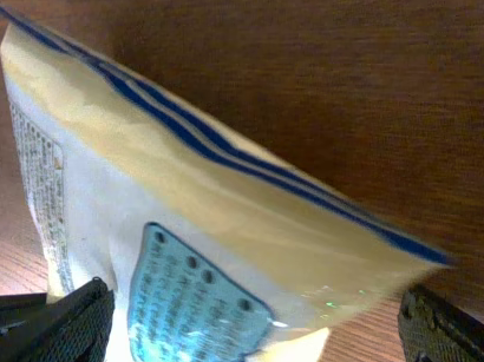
Operator: How far must I translate sideways so my jaws align with the bag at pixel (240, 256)? Measure in mm. No need to be exact. Digits only. Count right as positive.
Robot: -3
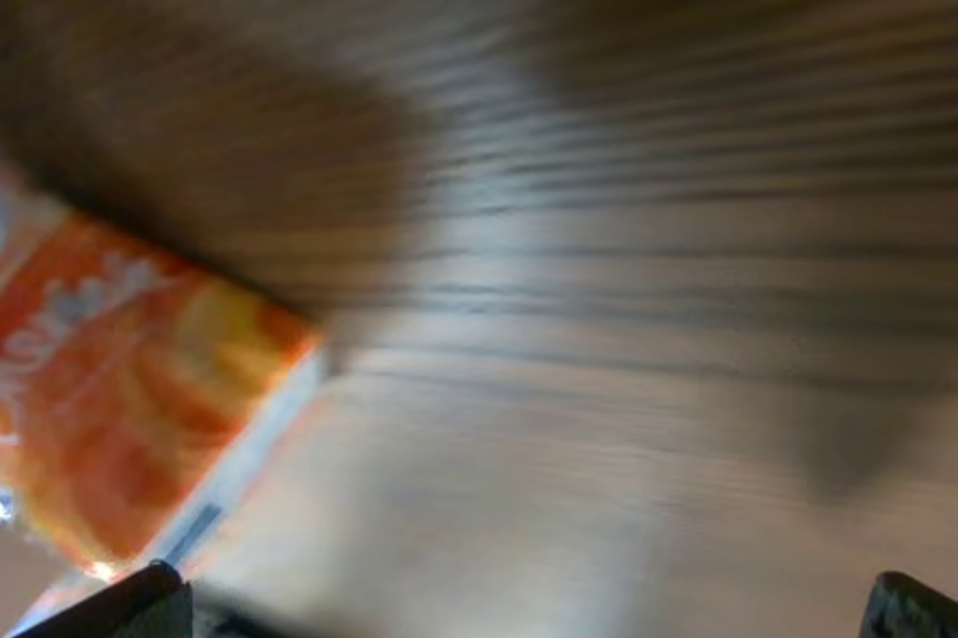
Operator: How far must I translate sideways so my jaws align with the orange packet? Measure in mm. No need to be exact. Digits only. Use signs: + is right.
Robot: -70
